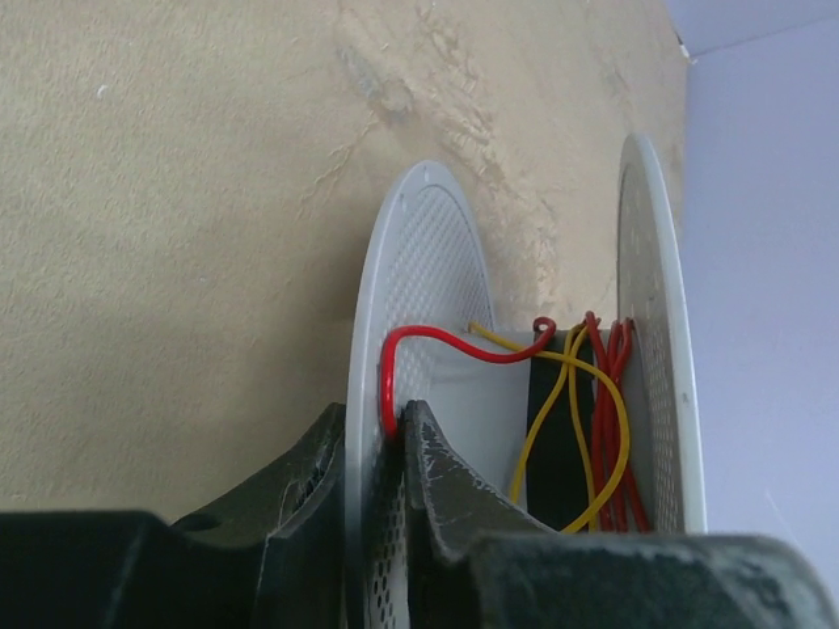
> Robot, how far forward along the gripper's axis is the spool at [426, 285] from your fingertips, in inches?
1.9 inches
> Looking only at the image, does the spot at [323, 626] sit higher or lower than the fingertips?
lower
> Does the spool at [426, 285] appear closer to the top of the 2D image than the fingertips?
yes
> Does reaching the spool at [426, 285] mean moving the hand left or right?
right
